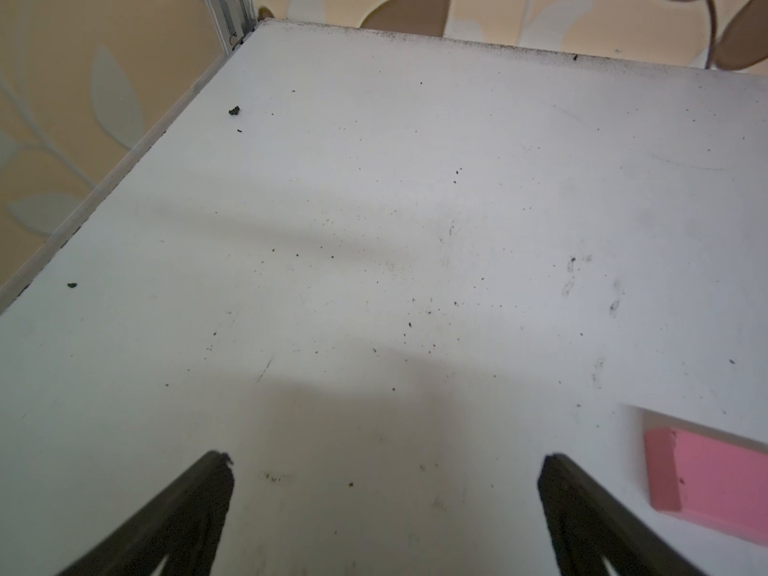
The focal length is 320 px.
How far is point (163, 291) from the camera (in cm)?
17.5
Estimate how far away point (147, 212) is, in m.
0.205
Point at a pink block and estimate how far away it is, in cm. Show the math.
Location: (746, 493)
Edge pixels: (735, 536), (762, 453)
Size in pixels = √((762 − 735)² + (536 − 453)²) = 87 px
Real size ≈ 3.2 cm
Depth = focal length × real size / size in pixels = 320 × 3.2 / 87 = 11.8 cm
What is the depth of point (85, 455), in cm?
13.4
